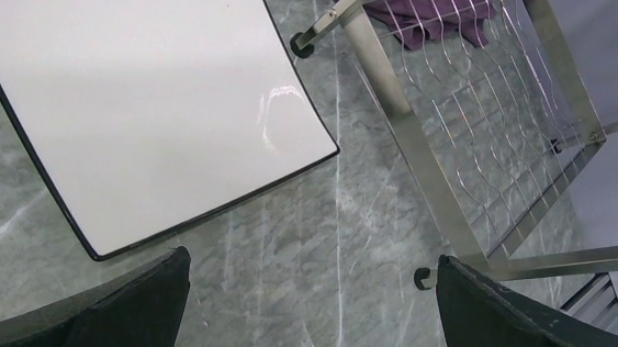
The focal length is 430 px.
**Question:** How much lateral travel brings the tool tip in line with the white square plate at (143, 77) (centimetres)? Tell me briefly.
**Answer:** It's 13.1 cm left.

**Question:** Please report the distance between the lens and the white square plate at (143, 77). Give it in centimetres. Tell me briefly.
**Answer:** About 30.9 cm.

